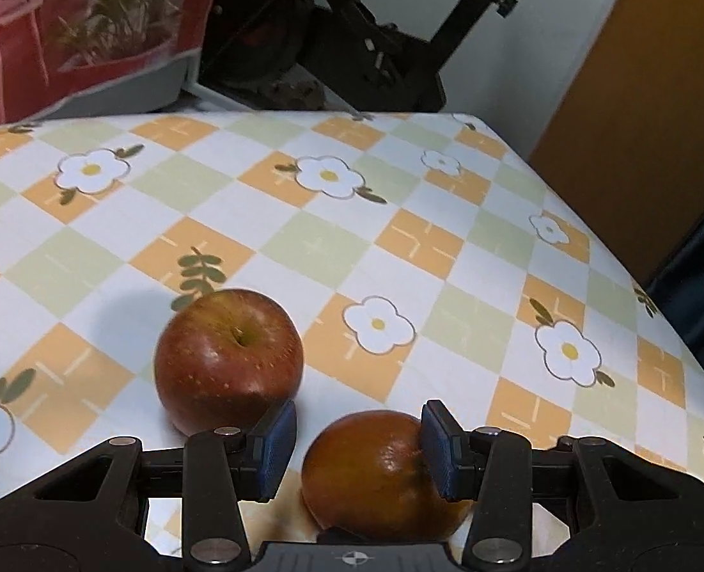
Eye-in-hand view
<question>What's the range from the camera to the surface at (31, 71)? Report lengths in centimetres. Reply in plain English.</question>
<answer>69 cm.</answer>
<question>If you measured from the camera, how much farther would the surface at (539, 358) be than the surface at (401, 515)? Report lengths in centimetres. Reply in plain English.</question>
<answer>15 cm more distance.</answer>
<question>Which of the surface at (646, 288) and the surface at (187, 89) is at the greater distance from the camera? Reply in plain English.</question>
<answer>The more distant is the surface at (187, 89).</answer>
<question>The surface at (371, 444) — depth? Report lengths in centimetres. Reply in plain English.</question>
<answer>Roughly 16 cm.</answer>
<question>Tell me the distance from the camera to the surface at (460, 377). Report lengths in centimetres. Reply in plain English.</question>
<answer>Maybe 26 cm.</answer>
